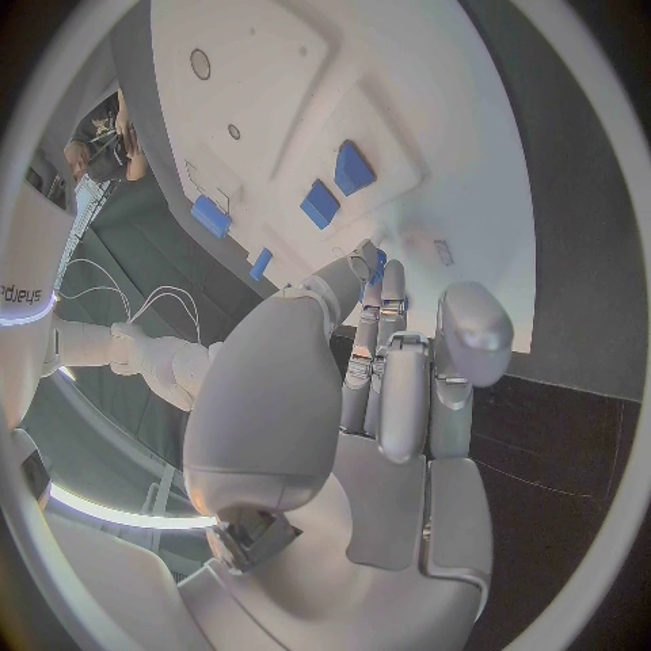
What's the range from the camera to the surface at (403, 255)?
Approximately 13.4 centimeters
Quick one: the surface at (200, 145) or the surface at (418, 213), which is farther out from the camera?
The surface at (200, 145)
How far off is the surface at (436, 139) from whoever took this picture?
Approximately 6.0 centimeters
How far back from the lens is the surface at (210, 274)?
Approximately 110.2 centimeters
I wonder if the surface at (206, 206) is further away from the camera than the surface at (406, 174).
Yes
